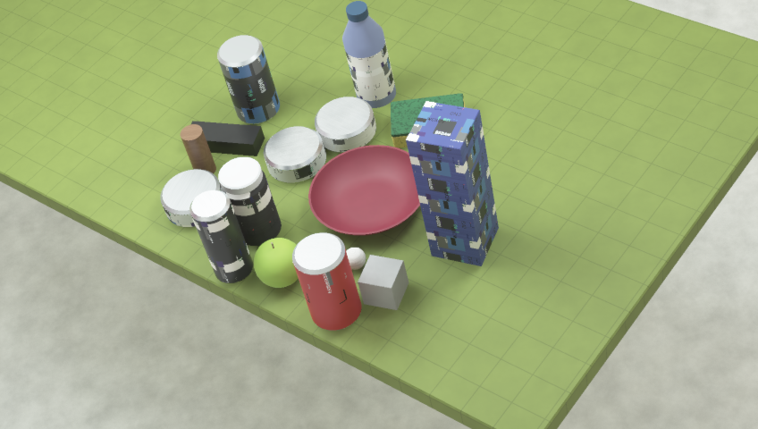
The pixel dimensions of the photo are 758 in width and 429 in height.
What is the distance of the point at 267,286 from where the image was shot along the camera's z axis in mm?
1837

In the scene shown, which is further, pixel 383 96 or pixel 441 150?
pixel 383 96

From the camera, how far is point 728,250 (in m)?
2.70

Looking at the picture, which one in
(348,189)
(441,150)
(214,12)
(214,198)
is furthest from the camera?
(214,12)

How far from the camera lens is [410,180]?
1.90 meters

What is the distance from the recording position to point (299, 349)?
2.71m

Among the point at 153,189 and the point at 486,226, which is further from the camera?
the point at 153,189

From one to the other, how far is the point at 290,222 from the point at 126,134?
0.34m

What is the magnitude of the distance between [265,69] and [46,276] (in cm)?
115.8

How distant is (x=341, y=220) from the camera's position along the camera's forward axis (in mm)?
1885

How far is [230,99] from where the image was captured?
2094mm

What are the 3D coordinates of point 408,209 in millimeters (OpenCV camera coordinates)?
(39, -7, 1871)

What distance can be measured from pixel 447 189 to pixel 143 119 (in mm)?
600

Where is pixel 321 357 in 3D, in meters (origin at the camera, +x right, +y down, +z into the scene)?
(-0.111, 0.275, 2.693)

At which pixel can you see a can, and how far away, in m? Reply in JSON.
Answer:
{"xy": [345, 123], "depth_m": 1.966}

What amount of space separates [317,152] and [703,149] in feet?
1.73

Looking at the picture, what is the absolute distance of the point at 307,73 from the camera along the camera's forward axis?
82.81 inches

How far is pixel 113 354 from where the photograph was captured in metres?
2.79

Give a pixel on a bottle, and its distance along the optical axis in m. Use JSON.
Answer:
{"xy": [367, 57], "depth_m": 1.956}
